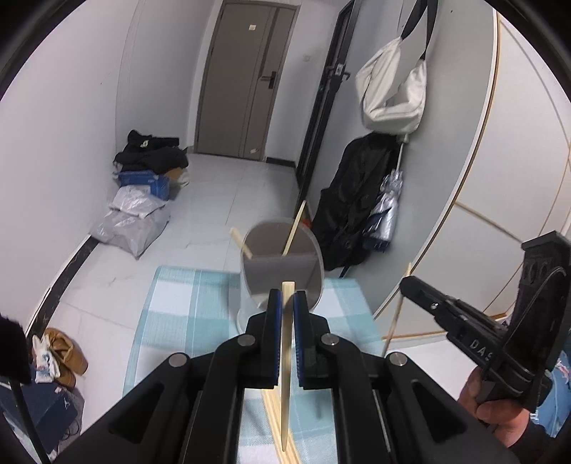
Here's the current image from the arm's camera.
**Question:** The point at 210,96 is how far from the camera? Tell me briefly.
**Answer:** Seen from the camera, the point at 210,96 lies at a depth of 198.2cm.

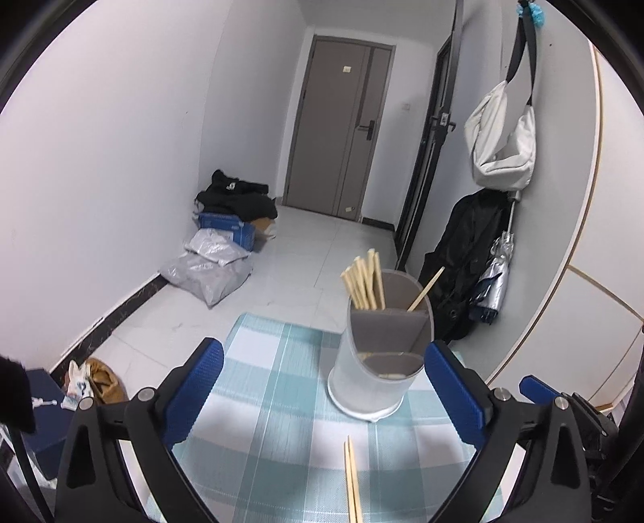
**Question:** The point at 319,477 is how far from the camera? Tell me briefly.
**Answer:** Seen from the camera, the point at 319,477 lies at a depth of 21.7cm.

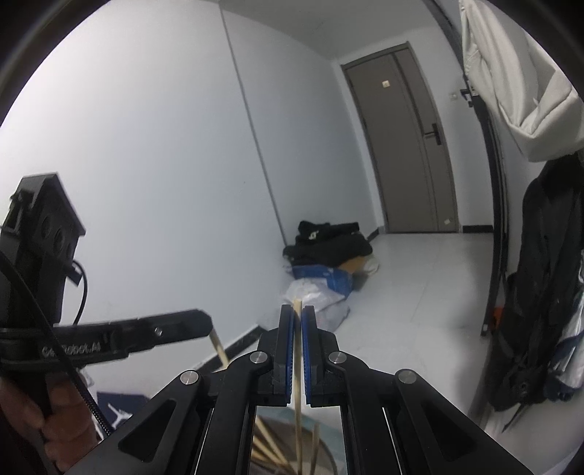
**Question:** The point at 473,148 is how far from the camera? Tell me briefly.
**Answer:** Seen from the camera, the point at 473,148 lies at a depth of 143.7cm.

